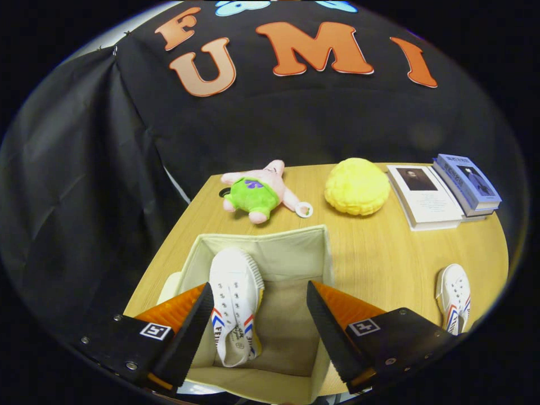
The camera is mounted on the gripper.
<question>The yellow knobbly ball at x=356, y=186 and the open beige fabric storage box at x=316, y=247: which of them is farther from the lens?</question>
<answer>yellow knobbly ball</answer>
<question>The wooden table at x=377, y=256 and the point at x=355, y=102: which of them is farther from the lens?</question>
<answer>point at x=355, y=102</answer>
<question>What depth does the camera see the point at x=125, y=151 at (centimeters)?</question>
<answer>62.8</answer>
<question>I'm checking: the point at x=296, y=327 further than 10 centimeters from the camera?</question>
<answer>yes</answer>
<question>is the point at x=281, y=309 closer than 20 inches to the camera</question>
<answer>yes</answer>
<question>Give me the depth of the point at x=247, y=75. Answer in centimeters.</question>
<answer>52.3</answer>
